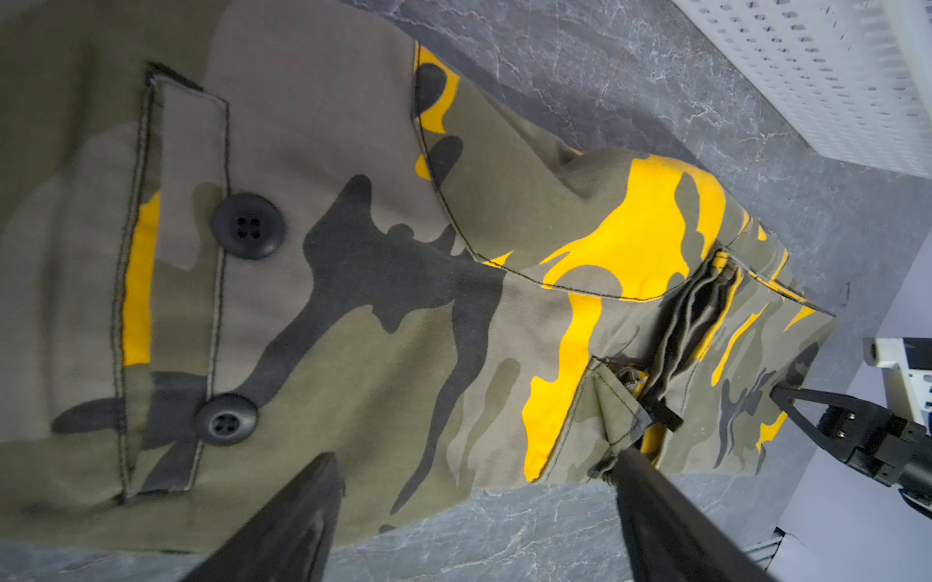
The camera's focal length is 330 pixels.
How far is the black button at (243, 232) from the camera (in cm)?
9.8
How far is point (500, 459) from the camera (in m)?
0.20
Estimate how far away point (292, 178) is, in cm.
10.7
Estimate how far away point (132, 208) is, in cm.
9.6
